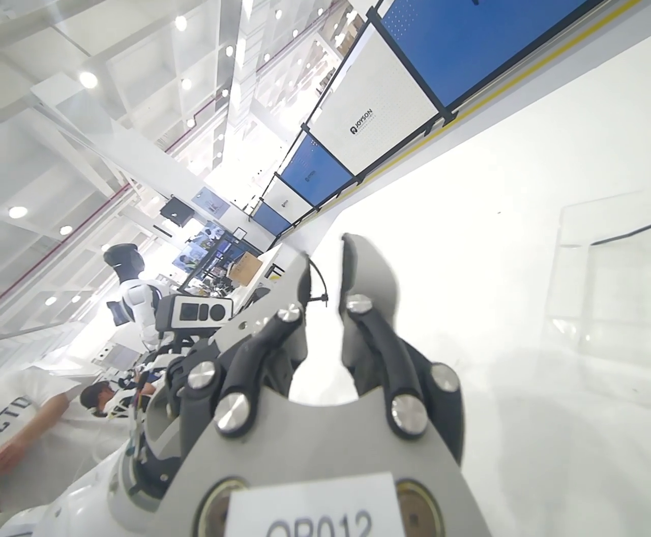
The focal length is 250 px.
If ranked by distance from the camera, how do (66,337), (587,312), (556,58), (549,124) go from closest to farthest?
(587,312)
(549,124)
(556,58)
(66,337)

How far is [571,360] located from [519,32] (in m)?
2.315

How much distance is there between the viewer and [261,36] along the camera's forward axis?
443.4 cm

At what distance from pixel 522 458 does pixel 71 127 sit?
5261mm

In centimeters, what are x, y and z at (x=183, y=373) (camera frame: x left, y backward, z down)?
(9.1, -14.1, 7.2)

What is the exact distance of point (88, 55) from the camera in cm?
316.1

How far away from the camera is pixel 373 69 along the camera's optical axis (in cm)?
205.2

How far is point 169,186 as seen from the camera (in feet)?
13.083

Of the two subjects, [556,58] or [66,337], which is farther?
[66,337]

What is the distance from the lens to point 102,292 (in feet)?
15.946

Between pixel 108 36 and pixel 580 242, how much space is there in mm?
5551

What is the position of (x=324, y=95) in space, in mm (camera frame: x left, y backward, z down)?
(61, -2465, -1753)

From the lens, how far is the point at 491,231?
10.20 inches

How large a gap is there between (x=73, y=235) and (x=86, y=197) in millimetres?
776

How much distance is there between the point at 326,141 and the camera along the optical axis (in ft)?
9.607

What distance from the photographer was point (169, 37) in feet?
12.290

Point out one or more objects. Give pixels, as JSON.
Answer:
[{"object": "zip tie", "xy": [321, 282]}, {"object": "clear box", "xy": [605, 265]}]

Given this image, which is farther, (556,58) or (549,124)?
(556,58)
